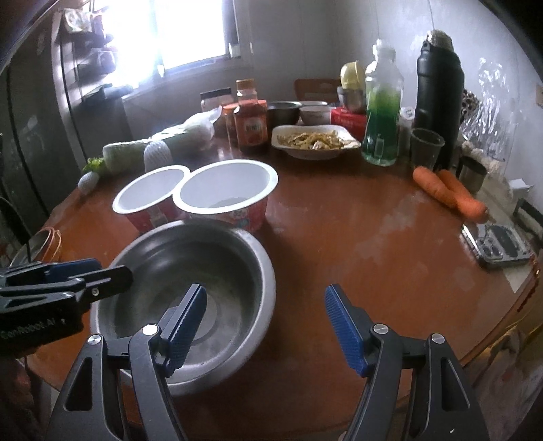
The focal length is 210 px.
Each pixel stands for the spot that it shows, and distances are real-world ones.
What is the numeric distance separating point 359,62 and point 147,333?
0.53m

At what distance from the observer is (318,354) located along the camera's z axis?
0.13 metres

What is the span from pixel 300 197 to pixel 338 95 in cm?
31.3

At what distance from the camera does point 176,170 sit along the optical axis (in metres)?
0.26

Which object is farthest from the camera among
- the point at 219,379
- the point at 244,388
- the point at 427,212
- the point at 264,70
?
the point at 264,70

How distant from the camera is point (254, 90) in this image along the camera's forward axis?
1.060 feet

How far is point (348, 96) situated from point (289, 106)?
9.26 inches

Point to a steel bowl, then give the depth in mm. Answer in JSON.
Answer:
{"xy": [190, 272], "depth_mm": 179}

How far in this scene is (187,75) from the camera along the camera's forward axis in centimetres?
101.2

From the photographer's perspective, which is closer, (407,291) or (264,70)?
(407,291)

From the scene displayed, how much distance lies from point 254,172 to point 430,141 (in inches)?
12.26

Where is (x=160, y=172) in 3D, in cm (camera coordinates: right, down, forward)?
(-15.2, -8.4, 26.2)

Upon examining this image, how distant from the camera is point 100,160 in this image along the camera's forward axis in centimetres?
40.3

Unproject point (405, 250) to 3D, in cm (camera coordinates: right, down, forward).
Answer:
(14.4, 2.0, 18.5)

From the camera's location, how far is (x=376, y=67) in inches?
8.83

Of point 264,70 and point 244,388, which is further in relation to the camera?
point 264,70

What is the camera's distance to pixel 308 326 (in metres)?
0.14

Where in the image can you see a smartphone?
(499, 243)

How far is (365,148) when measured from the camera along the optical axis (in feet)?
1.07
